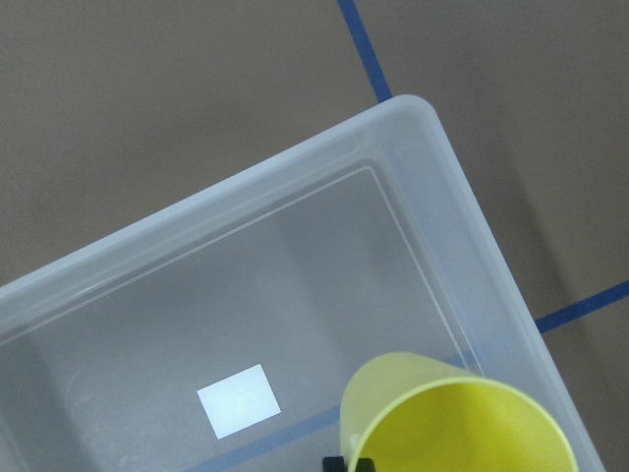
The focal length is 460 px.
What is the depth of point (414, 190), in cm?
27.0
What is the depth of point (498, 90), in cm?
29.5
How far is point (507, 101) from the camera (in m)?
0.295
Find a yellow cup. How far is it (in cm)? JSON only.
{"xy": [448, 435], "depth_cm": 23.6}
